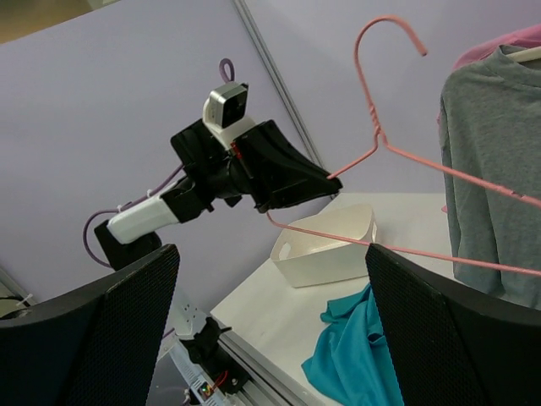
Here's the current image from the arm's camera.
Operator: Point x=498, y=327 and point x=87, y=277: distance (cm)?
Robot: 103.9 cm
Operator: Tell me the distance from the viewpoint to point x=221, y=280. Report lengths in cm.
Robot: 114.5 cm
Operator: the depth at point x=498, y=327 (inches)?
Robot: 2.4 in
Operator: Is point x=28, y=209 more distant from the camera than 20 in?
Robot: yep
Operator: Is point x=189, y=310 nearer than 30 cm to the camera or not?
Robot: nope
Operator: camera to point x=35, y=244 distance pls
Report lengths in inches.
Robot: 33.3 in
